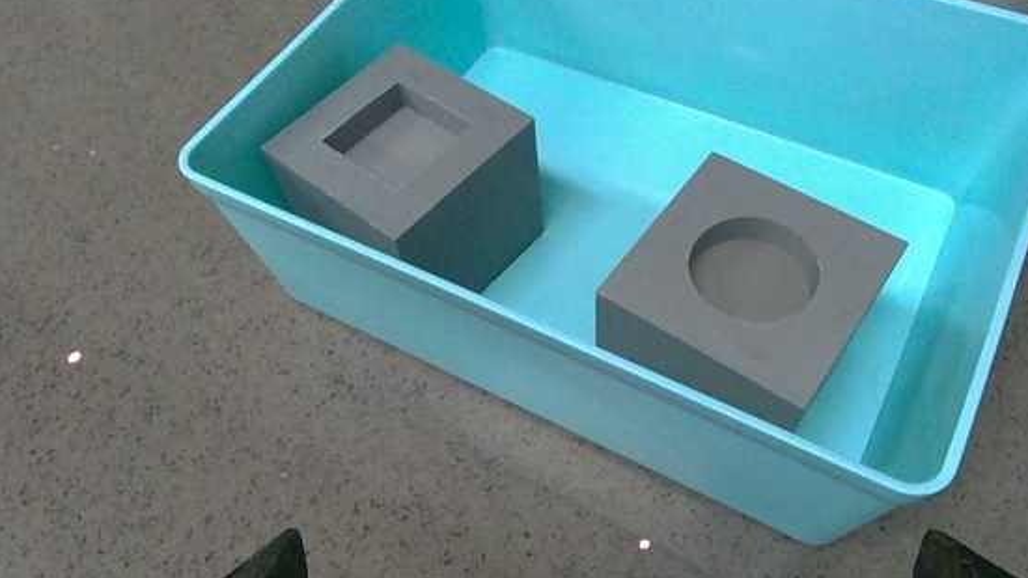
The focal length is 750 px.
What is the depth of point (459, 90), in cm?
34.8
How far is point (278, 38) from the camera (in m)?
0.506
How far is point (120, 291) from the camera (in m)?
0.410
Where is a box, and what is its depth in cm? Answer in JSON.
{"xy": [655, 47], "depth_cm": 42.2}
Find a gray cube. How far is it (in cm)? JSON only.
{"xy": [411, 161], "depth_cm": 34.7}
